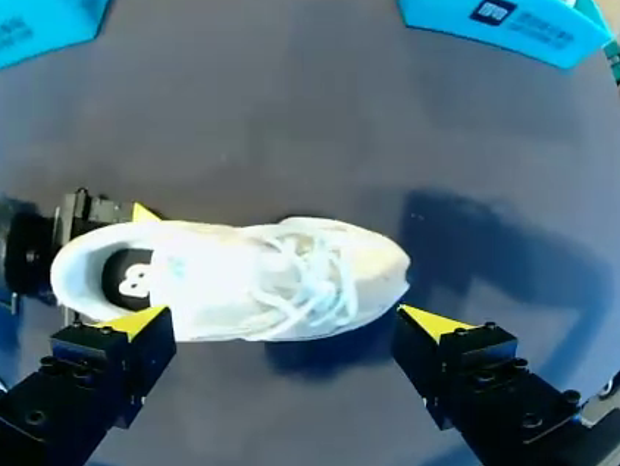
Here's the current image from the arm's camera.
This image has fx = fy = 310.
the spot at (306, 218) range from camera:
288mm
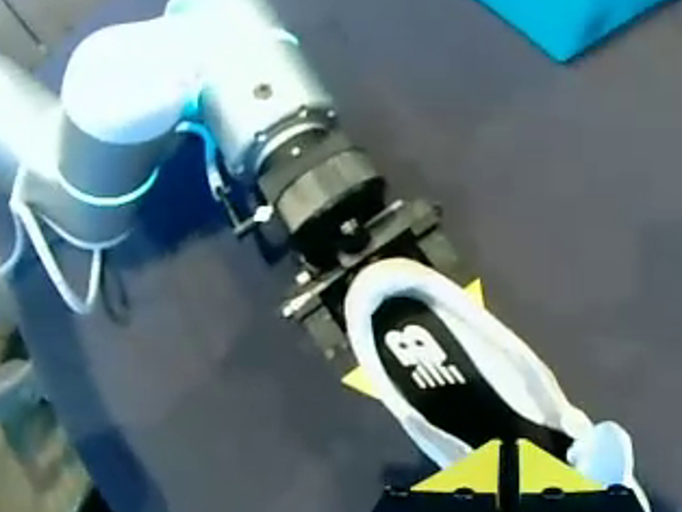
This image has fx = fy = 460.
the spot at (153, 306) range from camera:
418mm
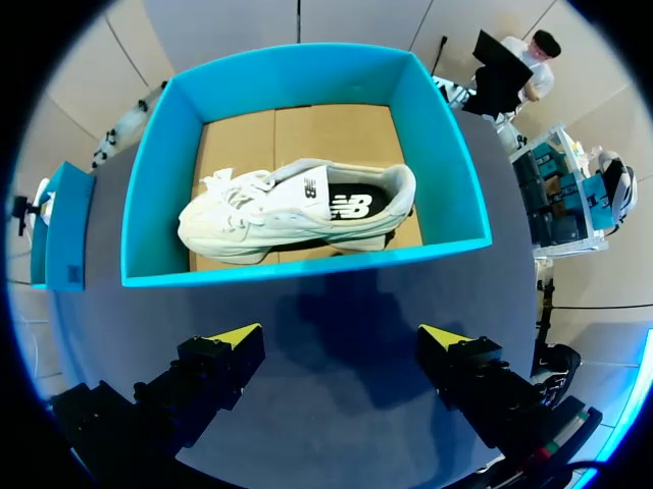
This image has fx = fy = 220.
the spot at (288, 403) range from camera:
258mm
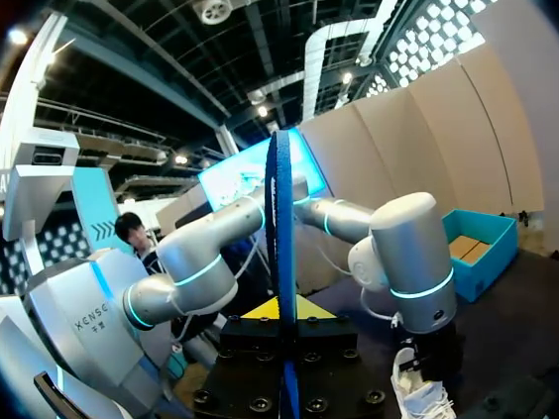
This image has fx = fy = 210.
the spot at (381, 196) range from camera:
2031mm
